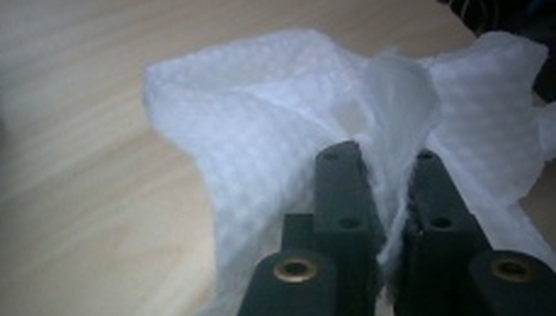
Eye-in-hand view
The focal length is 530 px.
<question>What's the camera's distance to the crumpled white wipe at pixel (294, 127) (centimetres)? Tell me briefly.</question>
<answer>It's roughly 9.9 centimeters from the lens.</answer>
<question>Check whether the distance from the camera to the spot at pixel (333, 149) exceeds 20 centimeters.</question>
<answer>No.</answer>
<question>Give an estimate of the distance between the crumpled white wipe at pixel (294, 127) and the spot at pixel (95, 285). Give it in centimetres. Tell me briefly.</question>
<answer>Estimated: 11.7 centimeters.</answer>
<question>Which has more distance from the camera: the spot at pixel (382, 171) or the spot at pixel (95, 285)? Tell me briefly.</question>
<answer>Looks like the spot at pixel (95, 285).</answer>
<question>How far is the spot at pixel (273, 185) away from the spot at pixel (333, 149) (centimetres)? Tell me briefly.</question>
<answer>I get 1.3 centimeters.</answer>
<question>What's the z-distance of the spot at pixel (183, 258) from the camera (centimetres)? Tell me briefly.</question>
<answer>Roughly 19.4 centimeters.</answer>
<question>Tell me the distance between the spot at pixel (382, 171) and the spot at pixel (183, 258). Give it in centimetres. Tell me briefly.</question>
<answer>That's roughly 12.0 centimeters.</answer>
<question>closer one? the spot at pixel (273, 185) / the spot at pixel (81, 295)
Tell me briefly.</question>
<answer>Looks like the spot at pixel (273, 185).</answer>
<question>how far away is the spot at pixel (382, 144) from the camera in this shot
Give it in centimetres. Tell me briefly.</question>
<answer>Close to 9.5 centimeters.</answer>
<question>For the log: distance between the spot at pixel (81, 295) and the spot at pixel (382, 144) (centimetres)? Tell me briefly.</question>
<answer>About 13.0 centimeters, straight-line.</answer>
